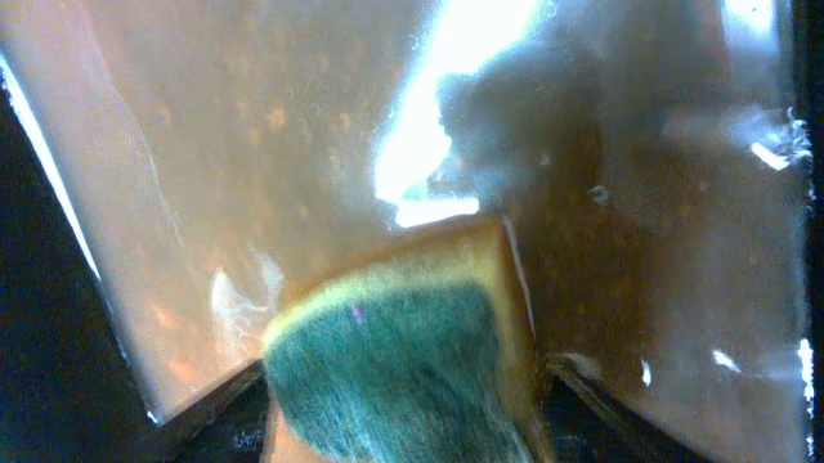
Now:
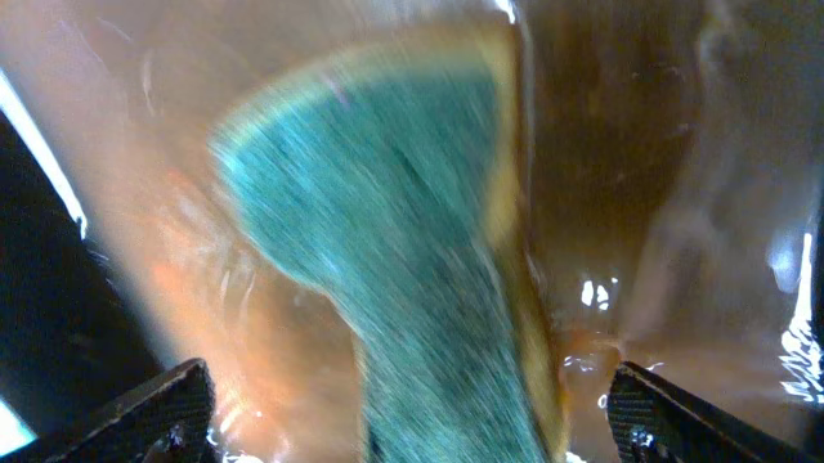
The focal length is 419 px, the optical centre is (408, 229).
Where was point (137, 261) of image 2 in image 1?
[172, 391]
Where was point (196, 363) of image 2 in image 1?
on the gripper
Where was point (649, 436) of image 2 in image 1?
on the gripper
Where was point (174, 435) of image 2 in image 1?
on the gripper
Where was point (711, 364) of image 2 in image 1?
out of view
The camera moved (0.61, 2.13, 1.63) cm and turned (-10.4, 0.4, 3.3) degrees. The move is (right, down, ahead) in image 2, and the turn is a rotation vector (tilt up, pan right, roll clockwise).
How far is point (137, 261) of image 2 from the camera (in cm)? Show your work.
Same point in image 1: (172, 391)
Lens distortion: small
With the camera's turn undone = (172, 391) rotated by (10.4, -0.4, -3.3) degrees = (188, 321)
Parallax in y = 321 − 261 = 60 px
Pixels from centre = 321 − 229 = 92 px
Depth = (focal length × move down − pixels from centre × move ahead) ÷ parallax = (419 × 2.13 − 92 × 1.63) ÷ 60 = (892.47 − 149.96) ÷ 60 = 742.51 ÷ 60 = 12.4 cm
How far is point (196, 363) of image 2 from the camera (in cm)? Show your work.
Same point in image 1: it moves with the camera, so can't triangulate
Estimated depth ≈ 8.9 cm
